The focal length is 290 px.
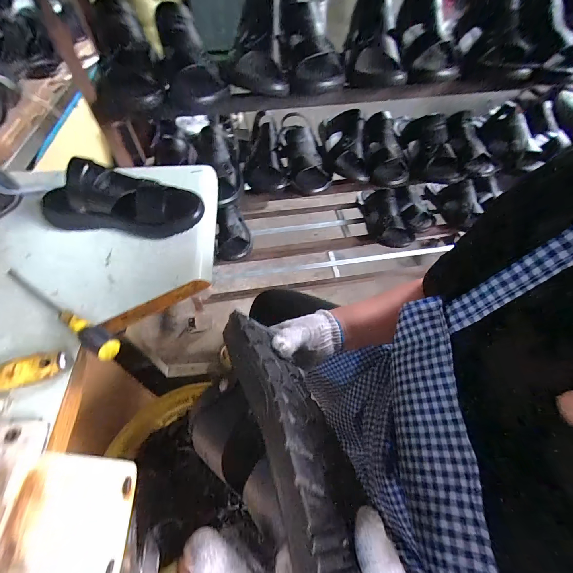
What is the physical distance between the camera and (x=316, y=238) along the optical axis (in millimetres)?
987

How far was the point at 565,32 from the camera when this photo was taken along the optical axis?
1.824 feet

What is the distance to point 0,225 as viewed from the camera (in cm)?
50.3

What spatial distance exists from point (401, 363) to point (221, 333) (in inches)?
41.06

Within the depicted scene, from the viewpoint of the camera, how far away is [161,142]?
75.5 cm

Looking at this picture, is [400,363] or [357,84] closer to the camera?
[400,363]

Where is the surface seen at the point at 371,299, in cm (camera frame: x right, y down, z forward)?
(13.6, 2.1, 45.5)

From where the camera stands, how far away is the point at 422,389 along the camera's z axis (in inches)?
10.25

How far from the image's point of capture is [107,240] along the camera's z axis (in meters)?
0.500

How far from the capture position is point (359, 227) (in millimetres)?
1001

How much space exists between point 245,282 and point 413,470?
3.969 feet

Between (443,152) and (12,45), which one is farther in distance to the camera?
(12,45)

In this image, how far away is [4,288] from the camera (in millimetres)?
438

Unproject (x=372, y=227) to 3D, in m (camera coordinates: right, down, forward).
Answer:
(0.293, -0.203, 0.974)

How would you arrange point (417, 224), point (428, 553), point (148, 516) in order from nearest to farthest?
point (428, 553), point (148, 516), point (417, 224)

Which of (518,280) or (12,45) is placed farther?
(12,45)

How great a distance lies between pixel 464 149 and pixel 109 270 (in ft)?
2.857

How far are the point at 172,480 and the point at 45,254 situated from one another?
65.9 centimetres

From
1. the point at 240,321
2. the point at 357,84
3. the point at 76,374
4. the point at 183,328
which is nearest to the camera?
the point at 240,321

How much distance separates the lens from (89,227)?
1.665 feet

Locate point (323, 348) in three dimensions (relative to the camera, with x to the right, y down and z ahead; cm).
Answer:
(5.1, 8.6, 39.8)

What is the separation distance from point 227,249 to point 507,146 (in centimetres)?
83.7

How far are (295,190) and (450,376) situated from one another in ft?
1.929
